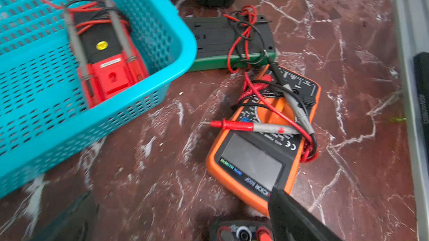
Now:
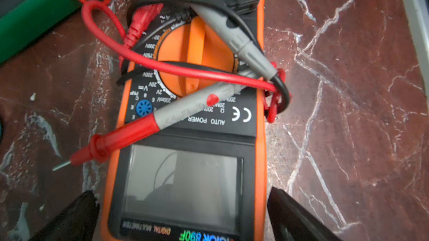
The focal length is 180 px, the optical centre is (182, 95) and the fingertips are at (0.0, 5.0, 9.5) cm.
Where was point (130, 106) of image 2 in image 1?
[239, 116]
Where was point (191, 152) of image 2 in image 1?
[260, 149]
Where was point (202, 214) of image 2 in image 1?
[258, 176]
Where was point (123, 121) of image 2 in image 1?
[234, 120]
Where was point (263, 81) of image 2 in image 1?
[307, 133]
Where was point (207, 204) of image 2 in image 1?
[262, 174]
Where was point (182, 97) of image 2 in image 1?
[266, 123]
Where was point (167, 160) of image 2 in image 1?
[248, 146]
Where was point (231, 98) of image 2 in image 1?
[288, 136]
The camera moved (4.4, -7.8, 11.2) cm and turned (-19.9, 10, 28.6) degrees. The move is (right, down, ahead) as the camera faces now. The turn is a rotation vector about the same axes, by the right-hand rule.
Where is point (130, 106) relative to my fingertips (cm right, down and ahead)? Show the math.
In image 1: (239, 116)
Lens distortion: small
Corrected for the turn = (239, 116) rotated by (19.9, -10, -28.6) degrees = (196, 33)
Shift in y = 33 − 106 = -73 px
Pixels from centre = 33 − 95 = -62 px
Depth = (focal length × move down − pixels from centre × move ahead) ÷ shift = (180 × (-7.8) − (-62) × 11.2) ÷ (-73) = (-1404 − (-694.4)) ÷ (-73) = -709.6 ÷ (-73) = 9.7 cm
Right of the camera = (x − centre x) × depth ÷ focal length = (130 − 182) × 9.7 ÷ 180 = -2.8 cm
Down from the camera = (y − centre y) × depth ÷ focal length = (106 − 95) × 9.7 ÷ 180 = 0.6 cm
Offset = (right, down, depth) − fingertips = (-2.8, 0.6, 9.7) − (0.0, 5.0, 9.5) = (-2.8, -4.4, 0.2) cm
If I closed now, would that point be between the fingertips? no
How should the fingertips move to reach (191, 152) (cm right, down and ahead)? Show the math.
In image 1: (260, 149)
Lens distortion: small
Corrected for the turn = (260, 149) rotated by (19.9, -10, -28.6) degrees = (226, 53)
Shift in y = 53 − 152 = -99 px
Pixels from centre = 53 − 95 = -42 px
Depth = (focal length × move down − pixels from centre × move ahead) ÷ shift = (180 × (-7.8) − (-42) × 11.2) ÷ (-99) = (-1404 − (-470.4)) ÷ (-99) = -933.6 ÷ (-99) = 9.4 cm
Right of the camera ≈ 0.4 cm
Down from the camera ≈ 2.8 cm
Offset = (right, down, depth) − fingertips = (0.4, 2.8, 9.4) − (0.0, 5.0, 9.5) = (0.4, -2.2, -0.1) cm
If I closed now, would that point be between the fingertips? no
